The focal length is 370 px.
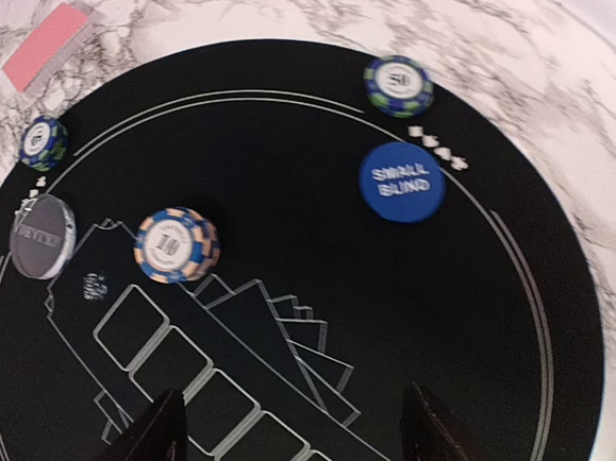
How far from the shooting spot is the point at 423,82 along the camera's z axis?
7.94 inches

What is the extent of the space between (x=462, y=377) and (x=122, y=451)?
0.177 m

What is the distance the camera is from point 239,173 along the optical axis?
8.39 inches

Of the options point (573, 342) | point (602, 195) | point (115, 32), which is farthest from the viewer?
point (115, 32)

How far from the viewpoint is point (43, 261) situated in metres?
0.200

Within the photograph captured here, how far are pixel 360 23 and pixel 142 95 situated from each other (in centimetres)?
16.6

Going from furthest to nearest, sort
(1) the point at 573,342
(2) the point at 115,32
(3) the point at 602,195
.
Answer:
(2) the point at 115,32, (3) the point at 602,195, (1) the point at 573,342

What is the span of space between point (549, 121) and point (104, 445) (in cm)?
36.8

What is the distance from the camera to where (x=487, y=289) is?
19.1 centimetres

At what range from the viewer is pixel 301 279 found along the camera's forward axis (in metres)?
0.198

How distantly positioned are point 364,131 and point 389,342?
123 millimetres

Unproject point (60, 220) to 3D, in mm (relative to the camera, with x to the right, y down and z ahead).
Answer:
(-165, -6, 207)

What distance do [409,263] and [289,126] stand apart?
0.107m

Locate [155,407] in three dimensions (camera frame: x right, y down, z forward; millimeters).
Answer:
(-38, 45, 79)

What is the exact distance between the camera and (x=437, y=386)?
0.181 metres

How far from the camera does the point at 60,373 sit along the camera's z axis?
19.2 cm

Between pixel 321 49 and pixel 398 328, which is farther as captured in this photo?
pixel 321 49

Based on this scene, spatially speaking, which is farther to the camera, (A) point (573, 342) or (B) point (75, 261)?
(B) point (75, 261)

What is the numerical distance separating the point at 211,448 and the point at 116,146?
20.3cm

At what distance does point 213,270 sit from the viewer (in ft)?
0.662

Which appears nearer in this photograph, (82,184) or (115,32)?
(82,184)

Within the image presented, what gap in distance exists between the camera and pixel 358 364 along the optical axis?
0.186 metres

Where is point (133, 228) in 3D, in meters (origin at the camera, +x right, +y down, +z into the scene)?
(-0.108, -0.001, 0.210)
